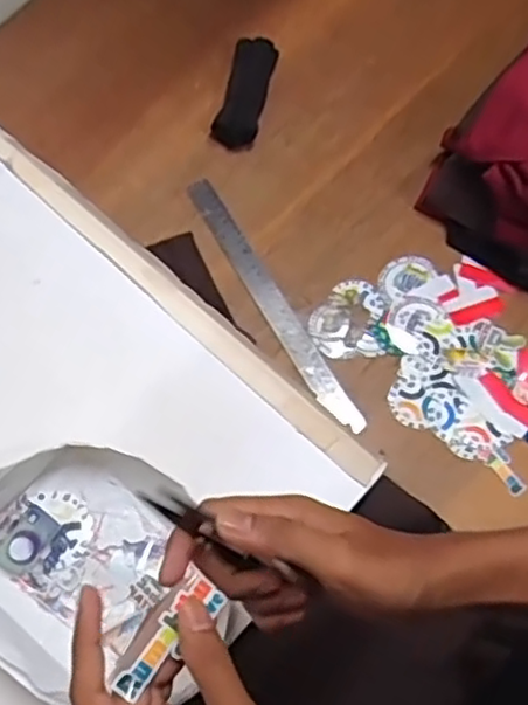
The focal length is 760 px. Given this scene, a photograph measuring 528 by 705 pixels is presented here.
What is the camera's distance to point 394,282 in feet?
2.700

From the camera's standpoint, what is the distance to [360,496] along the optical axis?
0.564 meters

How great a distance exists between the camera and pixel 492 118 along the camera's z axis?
0.783 m

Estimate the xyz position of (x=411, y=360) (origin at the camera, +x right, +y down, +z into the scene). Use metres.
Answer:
(0.150, 0.011, 0.792)

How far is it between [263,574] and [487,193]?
530 millimetres

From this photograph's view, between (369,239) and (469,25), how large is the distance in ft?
1.196

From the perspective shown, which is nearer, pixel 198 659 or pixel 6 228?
pixel 198 659

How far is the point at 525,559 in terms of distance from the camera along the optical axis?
392 millimetres

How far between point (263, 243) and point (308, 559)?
1.695ft

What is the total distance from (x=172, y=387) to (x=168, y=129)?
0.411 metres

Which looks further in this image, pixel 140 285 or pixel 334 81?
pixel 334 81

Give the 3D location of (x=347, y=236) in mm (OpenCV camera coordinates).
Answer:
(88, -121, 842)

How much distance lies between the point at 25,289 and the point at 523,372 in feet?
1.619

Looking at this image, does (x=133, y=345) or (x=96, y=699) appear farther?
(x=133, y=345)

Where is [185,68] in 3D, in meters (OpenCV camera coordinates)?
(-0.096, -0.333, 0.950)

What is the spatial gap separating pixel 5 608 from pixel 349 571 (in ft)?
0.899

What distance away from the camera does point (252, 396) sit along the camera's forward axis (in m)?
0.583

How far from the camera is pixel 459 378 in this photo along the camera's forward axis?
2.564 feet

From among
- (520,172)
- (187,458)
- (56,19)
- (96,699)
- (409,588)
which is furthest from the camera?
(56,19)

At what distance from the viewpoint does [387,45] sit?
3.213 ft

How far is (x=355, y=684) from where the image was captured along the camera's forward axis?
69.0cm

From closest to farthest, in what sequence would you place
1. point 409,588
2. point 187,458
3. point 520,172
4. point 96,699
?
point 96,699
point 409,588
point 187,458
point 520,172

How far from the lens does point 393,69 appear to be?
38.32 inches
